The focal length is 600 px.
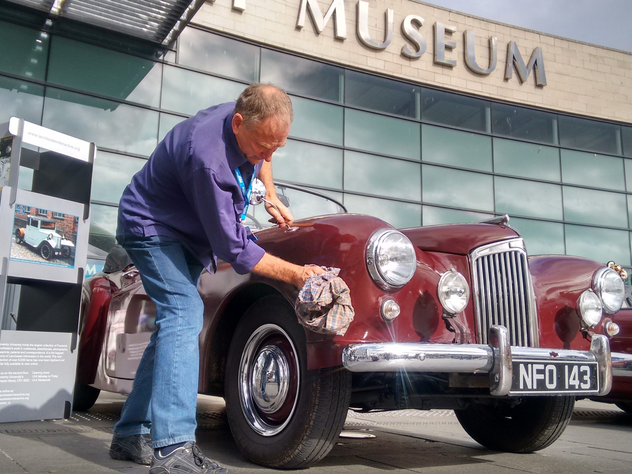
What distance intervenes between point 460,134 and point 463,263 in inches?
503

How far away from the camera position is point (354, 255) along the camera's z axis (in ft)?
7.89

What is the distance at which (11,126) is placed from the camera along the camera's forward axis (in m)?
4.00

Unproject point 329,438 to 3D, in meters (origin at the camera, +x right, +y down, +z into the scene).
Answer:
(0.05, 0.78, 2.34)

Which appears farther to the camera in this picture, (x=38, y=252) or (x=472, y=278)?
(x=38, y=252)

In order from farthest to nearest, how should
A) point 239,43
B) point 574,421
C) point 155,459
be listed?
point 239,43 > point 574,421 > point 155,459

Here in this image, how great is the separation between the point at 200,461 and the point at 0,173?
9.29ft

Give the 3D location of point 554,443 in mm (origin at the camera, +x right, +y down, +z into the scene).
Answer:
(1472, 1277, 3717)

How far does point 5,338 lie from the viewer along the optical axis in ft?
12.7

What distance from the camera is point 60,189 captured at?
4.54 metres

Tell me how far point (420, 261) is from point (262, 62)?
11.3 meters

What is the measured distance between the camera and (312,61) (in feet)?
44.4

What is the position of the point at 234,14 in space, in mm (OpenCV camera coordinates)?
(-1722, -4720, 12822)

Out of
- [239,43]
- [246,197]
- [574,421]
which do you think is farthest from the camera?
[239,43]

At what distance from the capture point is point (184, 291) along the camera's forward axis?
234cm

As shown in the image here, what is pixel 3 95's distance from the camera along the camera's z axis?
1080 centimetres

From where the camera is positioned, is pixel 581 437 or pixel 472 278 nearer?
pixel 472 278

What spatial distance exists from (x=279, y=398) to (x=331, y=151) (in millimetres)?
11165

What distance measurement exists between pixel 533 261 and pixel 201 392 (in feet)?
6.25

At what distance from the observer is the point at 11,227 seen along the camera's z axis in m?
3.89

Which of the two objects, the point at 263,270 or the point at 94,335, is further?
the point at 94,335

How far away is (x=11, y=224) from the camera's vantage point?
3.89 m

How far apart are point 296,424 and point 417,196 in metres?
12.2
